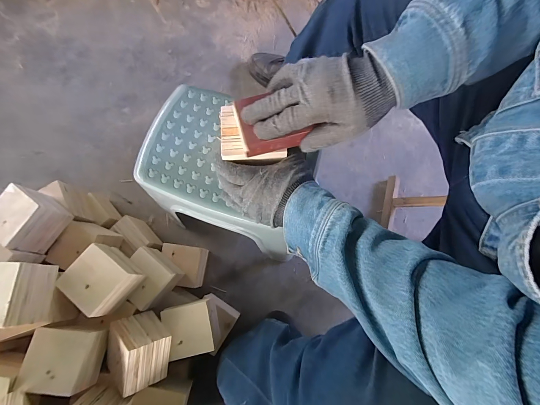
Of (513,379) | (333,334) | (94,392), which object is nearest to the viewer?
(513,379)

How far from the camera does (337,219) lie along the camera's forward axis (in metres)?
0.318

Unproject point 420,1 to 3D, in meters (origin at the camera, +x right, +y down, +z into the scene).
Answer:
(0.159, -0.212, 0.287)

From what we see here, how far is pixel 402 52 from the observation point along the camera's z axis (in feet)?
0.917

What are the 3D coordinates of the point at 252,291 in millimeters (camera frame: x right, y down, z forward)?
(-45, 232, 708)

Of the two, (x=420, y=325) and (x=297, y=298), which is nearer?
(x=420, y=325)

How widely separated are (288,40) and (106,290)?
2.860 feet

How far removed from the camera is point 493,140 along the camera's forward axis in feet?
0.740

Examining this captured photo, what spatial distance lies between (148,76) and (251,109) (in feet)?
2.271

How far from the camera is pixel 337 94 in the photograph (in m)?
0.293

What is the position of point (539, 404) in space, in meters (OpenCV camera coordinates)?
(0.148, 0.111, 0.149)

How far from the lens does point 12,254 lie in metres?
0.506

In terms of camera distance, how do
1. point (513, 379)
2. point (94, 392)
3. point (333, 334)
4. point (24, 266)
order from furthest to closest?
point (94, 392) → point (24, 266) → point (333, 334) → point (513, 379)

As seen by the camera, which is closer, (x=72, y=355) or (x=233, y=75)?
(x=72, y=355)

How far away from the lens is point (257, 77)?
82.4 centimetres

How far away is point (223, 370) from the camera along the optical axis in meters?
0.507

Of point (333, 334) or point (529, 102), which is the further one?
point (333, 334)

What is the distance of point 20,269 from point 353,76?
1.807 feet

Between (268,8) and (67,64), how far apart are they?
68.0cm

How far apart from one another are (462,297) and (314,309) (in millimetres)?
496

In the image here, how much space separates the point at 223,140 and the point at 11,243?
0.461 m

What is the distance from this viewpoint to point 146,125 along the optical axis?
825 millimetres

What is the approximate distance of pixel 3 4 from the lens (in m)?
0.924
